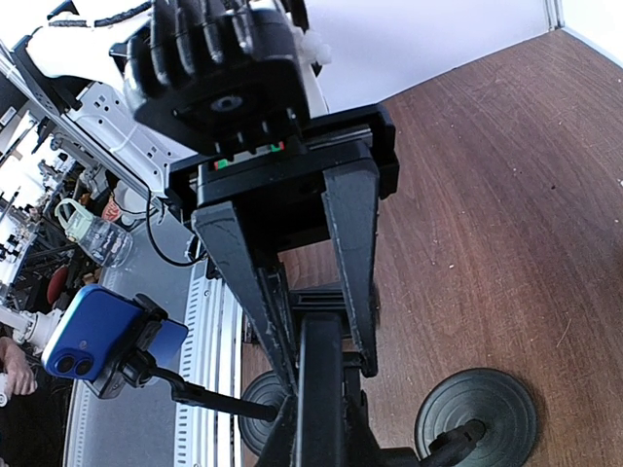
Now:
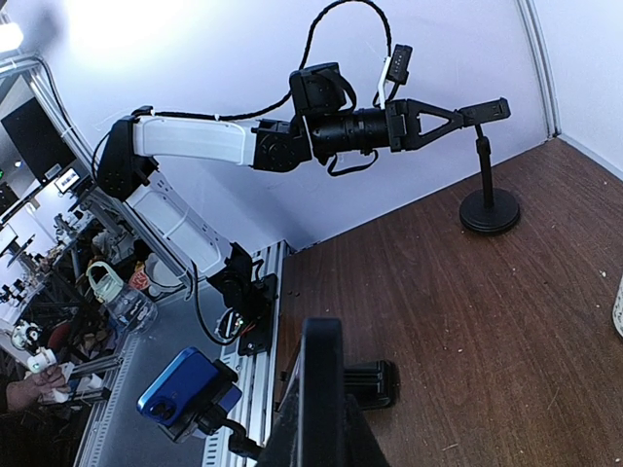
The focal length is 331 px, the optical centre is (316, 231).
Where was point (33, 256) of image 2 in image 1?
[23, 208]
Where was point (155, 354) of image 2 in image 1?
[131, 287]
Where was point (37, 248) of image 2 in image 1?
[26, 199]
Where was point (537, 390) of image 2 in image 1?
[545, 321]
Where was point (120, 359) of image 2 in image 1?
hidden
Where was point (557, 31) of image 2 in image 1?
out of view
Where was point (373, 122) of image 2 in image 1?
moved
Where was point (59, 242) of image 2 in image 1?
[47, 188]
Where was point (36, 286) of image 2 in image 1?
[29, 237]
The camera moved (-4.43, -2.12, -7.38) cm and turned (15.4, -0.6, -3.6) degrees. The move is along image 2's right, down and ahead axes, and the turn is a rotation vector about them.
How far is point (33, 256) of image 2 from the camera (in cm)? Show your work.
Same point in image 1: (23, 208)
Lens distortion: too large to triangulate
Depth ≈ 255.6 cm
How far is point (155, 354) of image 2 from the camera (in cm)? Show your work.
Same point in image 1: (131, 287)
Lens distortion: too large to triangulate
Depth ≈ 70.1 cm
